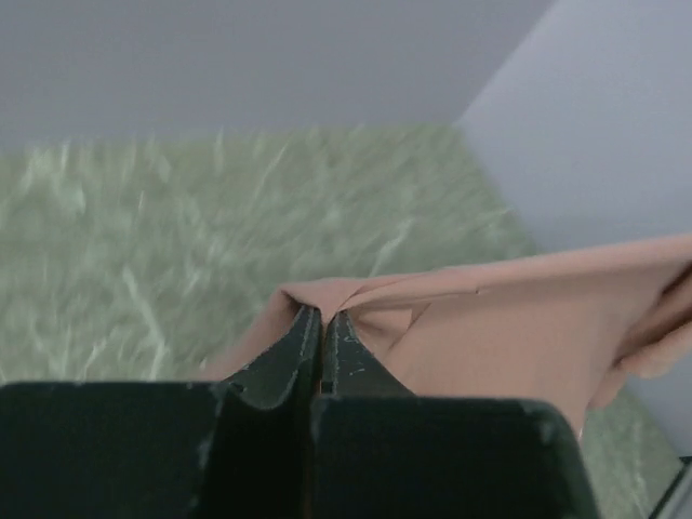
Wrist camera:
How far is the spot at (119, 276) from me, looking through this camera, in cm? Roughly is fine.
That's 43 cm.
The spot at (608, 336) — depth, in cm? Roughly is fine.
Estimated at 27 cm.
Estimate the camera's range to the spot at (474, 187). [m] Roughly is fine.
About 0.77 m from the camera.
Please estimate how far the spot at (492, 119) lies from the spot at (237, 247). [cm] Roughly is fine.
Close to 56 cm.
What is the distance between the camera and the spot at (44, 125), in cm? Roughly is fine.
Maybe 45 cm.
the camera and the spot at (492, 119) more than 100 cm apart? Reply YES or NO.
NO
